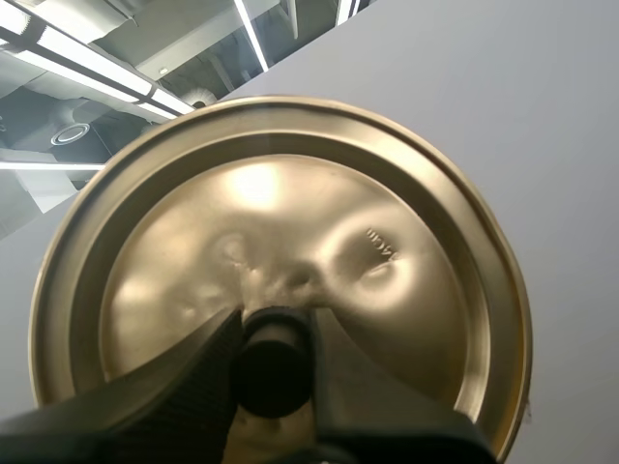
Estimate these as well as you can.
depth from camera for the spot at pixel [551, 300]
15.2 inches.

How far back from the lens is the spot at pixel [557, 163]?
14.7 inches.

Please report the distance between the lens and the spot at pixel [413, 347].
5.7 inches.

Depth to the spot at pixel [499, 91], please.
14.9 inches.

Tell me the distance between the camera and the spot at pixel [576, 393].
15.6 inches.

For this image, determine the depth of the spot at pixel [441, 67].
15.1 inches.

